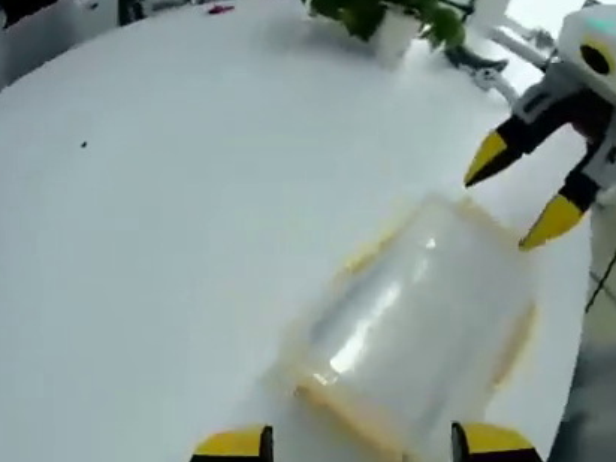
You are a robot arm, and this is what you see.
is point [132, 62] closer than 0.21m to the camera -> no
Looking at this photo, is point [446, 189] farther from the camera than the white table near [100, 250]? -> yes
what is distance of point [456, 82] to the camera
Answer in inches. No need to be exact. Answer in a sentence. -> The depth of point [456, 82] is 24in.
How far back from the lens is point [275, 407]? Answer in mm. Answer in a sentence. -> Seen from the camera, point [275, 407] lies at a depth of 182mm.
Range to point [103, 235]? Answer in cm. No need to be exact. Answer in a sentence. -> Point [103, 235] appears at a camera distance of 25cm.
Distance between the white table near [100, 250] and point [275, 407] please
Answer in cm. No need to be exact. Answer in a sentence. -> A string stretched from the white table near [100, 250] to point [275, 407] would measure 20cm.
